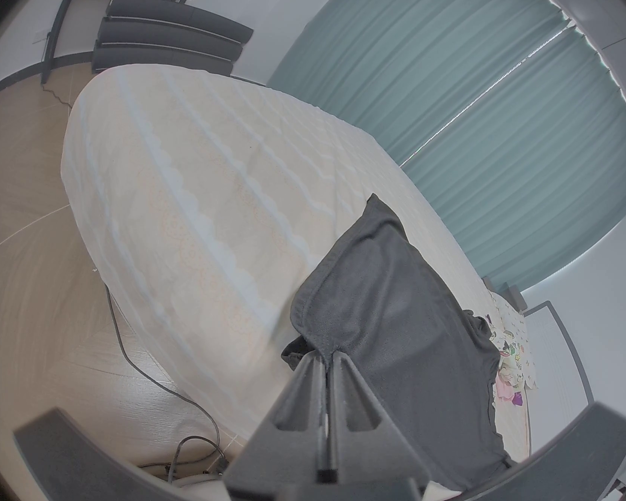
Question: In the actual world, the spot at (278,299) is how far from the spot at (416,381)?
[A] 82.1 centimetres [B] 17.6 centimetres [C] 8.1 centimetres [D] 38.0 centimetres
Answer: B

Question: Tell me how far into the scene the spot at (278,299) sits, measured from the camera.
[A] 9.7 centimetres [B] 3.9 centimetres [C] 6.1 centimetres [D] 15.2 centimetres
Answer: D

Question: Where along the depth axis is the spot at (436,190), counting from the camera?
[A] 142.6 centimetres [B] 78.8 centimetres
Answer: A

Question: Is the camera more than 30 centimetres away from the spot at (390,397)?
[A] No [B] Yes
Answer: A

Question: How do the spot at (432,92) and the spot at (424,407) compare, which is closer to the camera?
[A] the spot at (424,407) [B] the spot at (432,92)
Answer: A

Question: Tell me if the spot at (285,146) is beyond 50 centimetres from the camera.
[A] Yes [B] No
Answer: B

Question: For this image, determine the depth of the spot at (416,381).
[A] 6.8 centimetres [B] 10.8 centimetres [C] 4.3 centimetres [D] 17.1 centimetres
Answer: D

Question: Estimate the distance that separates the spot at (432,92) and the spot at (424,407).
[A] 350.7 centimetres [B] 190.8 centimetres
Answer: B

